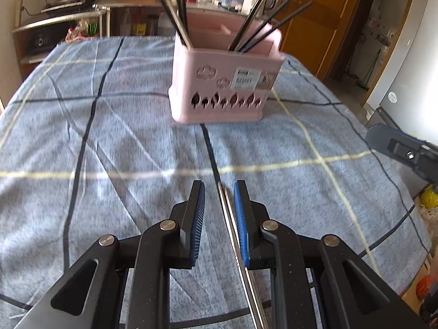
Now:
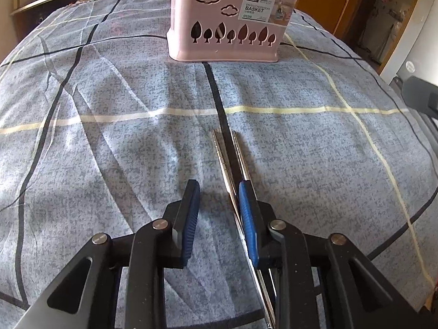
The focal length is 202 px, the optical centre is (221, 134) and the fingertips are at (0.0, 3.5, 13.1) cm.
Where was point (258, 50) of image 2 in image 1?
[245, 111]
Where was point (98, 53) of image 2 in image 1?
[111, 109]
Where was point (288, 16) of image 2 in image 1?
[273, 82]
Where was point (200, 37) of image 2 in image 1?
[198, 104]
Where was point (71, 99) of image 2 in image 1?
[95, 154]
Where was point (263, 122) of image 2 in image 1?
[247, 179]
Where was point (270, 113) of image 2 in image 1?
[253, 171]
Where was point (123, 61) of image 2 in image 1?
[135, 122]
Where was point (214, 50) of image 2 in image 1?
[209, 114]
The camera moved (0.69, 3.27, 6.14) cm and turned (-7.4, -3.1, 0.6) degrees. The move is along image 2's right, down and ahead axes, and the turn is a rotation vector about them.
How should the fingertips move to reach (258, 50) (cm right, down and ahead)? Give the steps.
Same point in image 1: (245, 111)
Lens distortion: too large to triangulate
Estimated depth ≈ 24.1 cm
Right of the camera ≈ 4.7 cm
Down from the camera ≈ -10.7 cm
Offset = (right, down, depth) − fingertips = (4.7, -10.7, 24.1) − (0.0, 3.5, 13.1) = (4.7, -14.2, 11.0) cm
Would closing now pinch that exact spot? no
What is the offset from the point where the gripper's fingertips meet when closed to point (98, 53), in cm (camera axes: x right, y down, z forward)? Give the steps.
Same point in image 1: (111, 109)
Lens distortion: too large to triangulate
Estimated depth ≈ 20.5 cm
Right of the camera ≈ -15.4 cm
Down from the camera ≈ -10.1 cm
Offset = (right, down, depth) − fingertips = (-15.4, -10.1, 20.5) − (0.0, 3.5, 13.1) = (-15.4, -13.6, 7.4) cm
Would closing now pinch that exact spot? no
